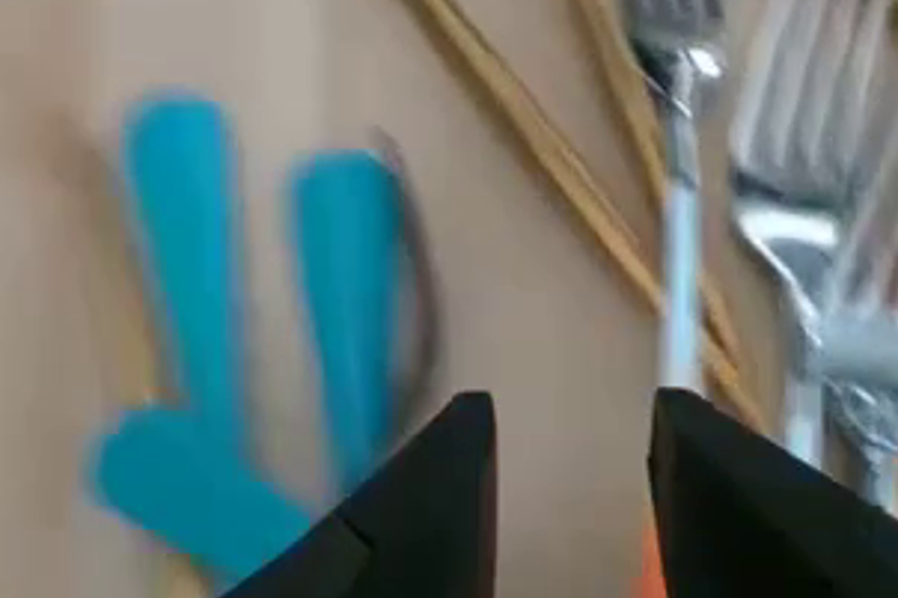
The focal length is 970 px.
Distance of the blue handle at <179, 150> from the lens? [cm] I'd say 18.3 centimeters.
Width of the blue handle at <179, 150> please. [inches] Just about 0.6 inches.
